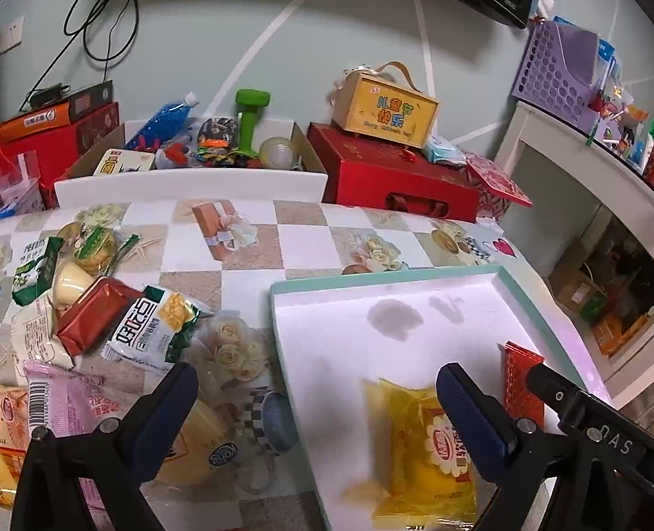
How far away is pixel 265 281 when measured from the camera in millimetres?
259

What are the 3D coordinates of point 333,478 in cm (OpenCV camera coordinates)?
(0.6, 13.3, 14.2)

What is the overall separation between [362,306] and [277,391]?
11.2cm

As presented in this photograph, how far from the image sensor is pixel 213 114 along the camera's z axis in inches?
20.97

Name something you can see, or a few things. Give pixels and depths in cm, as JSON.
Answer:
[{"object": "yellow snack packet", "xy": [424, 448], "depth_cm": 12.7}, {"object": "yellow case", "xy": [386, 104], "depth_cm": 51.4}, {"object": "red gift box", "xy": [391, 183], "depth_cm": 46.6}]

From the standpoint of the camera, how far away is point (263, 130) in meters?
0.576

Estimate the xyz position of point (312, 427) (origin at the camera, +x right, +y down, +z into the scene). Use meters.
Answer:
(-0.009, 0.107, 0.167)

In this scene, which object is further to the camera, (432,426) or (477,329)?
(477,329)

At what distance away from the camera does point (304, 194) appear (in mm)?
381

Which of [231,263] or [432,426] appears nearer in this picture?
[432,426]

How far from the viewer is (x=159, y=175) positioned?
0.995 feet

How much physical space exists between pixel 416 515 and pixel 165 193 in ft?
1.330

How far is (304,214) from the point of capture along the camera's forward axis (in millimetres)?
342

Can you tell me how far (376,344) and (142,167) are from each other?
0.438m

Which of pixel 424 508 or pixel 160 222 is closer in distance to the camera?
pixel 424 508

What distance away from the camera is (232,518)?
10.9 centimetres

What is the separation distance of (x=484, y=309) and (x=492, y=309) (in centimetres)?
1.6

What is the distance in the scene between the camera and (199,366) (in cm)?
18.2
